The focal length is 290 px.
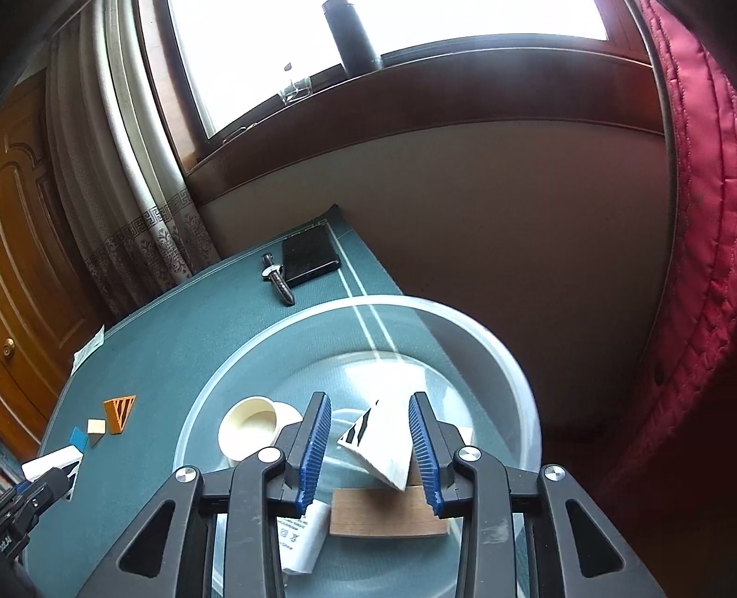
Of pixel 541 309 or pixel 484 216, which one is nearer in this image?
pixel 484 216

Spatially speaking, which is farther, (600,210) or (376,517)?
(600,210)

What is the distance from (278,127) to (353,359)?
0.474 meters

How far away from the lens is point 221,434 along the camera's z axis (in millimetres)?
163

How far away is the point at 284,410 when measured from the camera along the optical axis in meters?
0.172

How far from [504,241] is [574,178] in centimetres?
16.2

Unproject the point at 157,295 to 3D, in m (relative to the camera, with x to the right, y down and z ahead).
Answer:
(-0.716, -0.028, 0.792)

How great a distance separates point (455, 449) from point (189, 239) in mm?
853

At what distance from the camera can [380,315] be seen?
0.230 m

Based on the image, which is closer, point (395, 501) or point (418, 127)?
point (395, 501)

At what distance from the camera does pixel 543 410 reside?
599 millimetres

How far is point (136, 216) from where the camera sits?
62.1 cm

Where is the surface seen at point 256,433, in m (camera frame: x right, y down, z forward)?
(-0.077, 0.090, 0.170)

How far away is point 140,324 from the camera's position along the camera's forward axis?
44.3 cm

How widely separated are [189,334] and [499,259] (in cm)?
49.4

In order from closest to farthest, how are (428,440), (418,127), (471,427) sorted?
(428,440)
(471,427)
(418,127)

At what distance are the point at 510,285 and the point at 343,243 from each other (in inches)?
11.67

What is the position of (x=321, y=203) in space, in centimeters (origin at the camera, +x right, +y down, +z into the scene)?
(-9.2, -18.9, 54.3)

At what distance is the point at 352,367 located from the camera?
21.7 centimetres

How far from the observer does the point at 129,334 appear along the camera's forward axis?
426 mm

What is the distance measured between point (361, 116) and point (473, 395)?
433mm

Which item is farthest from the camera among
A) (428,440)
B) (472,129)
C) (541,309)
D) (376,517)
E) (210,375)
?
(541,309)

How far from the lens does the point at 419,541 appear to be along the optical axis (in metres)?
0.103
